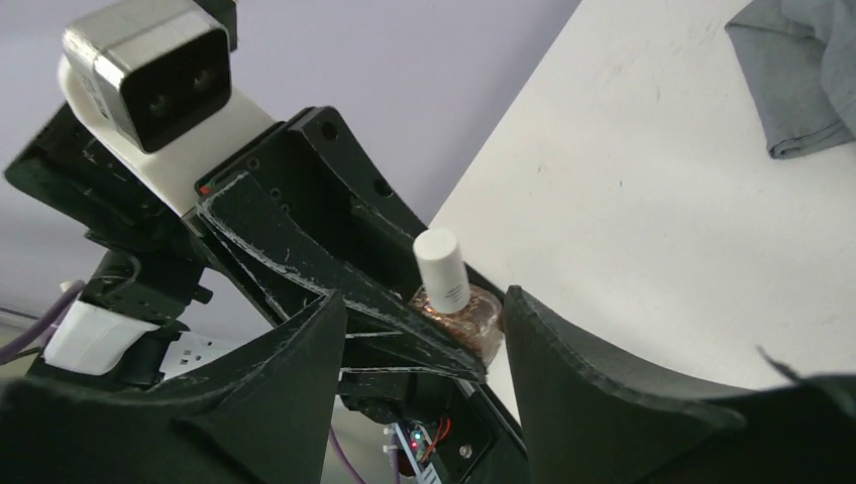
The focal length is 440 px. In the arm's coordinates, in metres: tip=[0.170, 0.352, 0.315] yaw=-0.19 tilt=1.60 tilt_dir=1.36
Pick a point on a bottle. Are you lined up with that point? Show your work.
Bottle: at (464, 310)
Spot straight below the gripper: (453, 312)
Offset right in the image ≈ -0.001 m
Offset up in the image ≈ 0.005 m
Image right, in the arm's axes = (cos(yaw), sin(yaw)) = (cos(-0.19), sin(-0.19)) = (0.982, -0.189)
Image up, in the arm's axes = (-sin(yaw), cos(yaw)) = (0.189, 0.982)
Move = offset right × image right + offset up × image up = -0.001 × (0.982, -0.189) + 0.005 × (0.189, 0.982) = (0.000, 0.005) m
Goal = tip + move = (0.170, 0.352) + (0.000, 0.005) = (0.170, 0.357) m
Length of the move = √(0.000² + 0.005²) = 0.005 m
Lined up (within 0.02 m)? 0.005 < 0.02, so yes
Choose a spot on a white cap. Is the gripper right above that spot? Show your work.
White cap: at (444, 279)
Spot straight below the gripper: (453, 312)
Offset right in the image ≈ 0.008 m, after correcting for the viewing angle (in raw pixels, the point is left of the landing spot)
Offset up in the image ≈ 0.004 m
Image right, in the arm's axes = (cos(yaw), sin(yaw)) = (cos(-0.19), sin(-0.19)) = (0.982, -0.189)
Image up, in the arm's axes = (-sin(yaw), cos(yaw)) = (0.189, 0.982)
Move = offset right × image right + offset up × image up = 0.008 × (0.982, -0.189) + 0.004 × (0.189, 0.982) = (0.009, 0.002) m
Goal = tip + move = (0.170, 0.352) + (0.009, 0.002) = (0.179, 0.354) m
Length of the move = √(0.009² + 0.002²) = 0.009 m
Lined up (within 0.02 m)? 0.009 < 0.02, so yes
